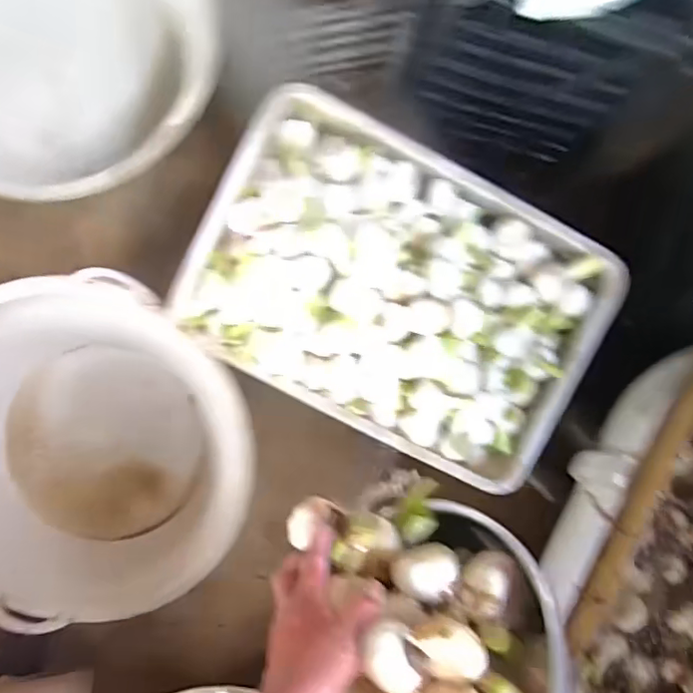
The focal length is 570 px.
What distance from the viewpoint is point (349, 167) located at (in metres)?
0.80

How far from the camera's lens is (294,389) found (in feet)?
2.53

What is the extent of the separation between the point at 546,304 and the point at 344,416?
12.80 inches

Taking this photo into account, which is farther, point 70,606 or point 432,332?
point 70,606

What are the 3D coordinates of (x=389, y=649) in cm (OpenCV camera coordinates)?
(3.1, 22.0, 38.6)

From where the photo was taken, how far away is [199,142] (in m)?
1.10

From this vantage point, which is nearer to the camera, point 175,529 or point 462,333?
point 462,333

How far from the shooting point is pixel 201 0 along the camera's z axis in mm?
1042

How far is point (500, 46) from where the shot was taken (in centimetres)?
83.1

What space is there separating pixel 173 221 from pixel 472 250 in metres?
0.60

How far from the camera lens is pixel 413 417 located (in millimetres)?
783

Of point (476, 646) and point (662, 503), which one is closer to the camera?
point (476, 646)

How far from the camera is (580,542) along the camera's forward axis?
2.329 ft

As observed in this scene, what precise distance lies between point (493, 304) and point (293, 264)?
0.923 ft

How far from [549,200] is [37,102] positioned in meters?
0.86

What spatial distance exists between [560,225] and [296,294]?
0.37 m

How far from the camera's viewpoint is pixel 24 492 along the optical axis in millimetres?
891

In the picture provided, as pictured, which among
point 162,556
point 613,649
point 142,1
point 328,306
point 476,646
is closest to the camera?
point 476,646

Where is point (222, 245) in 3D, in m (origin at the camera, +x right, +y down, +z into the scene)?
(-0.172, -0.130, 0.807)

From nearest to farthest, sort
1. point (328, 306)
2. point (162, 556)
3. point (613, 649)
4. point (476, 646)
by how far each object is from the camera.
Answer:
point (476, 646) → point (328, 306) → point (613, 649) → point (162, 556)

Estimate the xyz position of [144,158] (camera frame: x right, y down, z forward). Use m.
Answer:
(-0.306, -0.272, 0.896)

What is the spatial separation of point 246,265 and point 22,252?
597 mm

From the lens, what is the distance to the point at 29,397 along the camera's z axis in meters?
0.92
